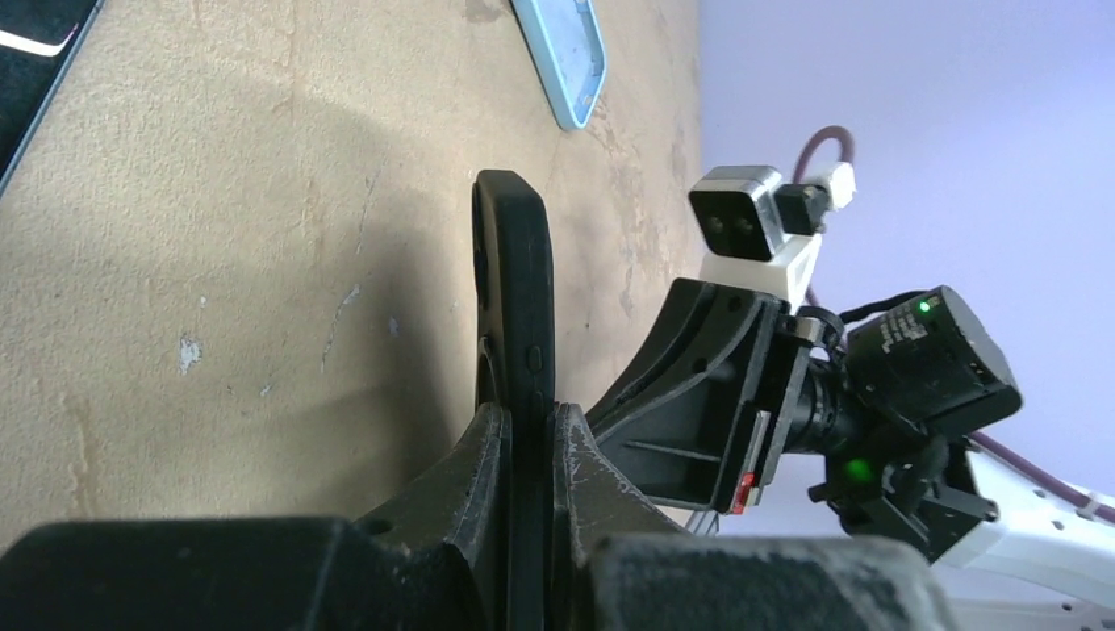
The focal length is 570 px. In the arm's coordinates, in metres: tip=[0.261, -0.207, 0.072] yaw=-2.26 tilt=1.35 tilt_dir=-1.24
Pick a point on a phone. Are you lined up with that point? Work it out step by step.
Phone: pixel (36, 75)
Spot straight below the gripper: (346, 413)
Error right in the image ≈ -0.089 m
Error up in the image ≈ 0.059 m
Image right, in the arm's axes = (cos(yaw), sin(yaw)) = (cos(-2.26), sin(-2.26)) = (-0.636, -0.772)
Image up, in the arm's axes = (-sin(yaw), cos(yaw)) = (0.772, -0.636)
Move = error right * image right + error up * image up = -0.089 * (-0.636, -0.772) + 0.059 * (0.772, -0.636) = (0.102, 0.031) m
Target = tip + move = (0.261, -0.207) + (0.102, 0.031) = (0.363, -0.176) m
Length of the move = sqrt(0.102^2 + 0.031^2) = 0.107 m
Lined up (within 0.02 m)? 0.107 >= 0.02, so no
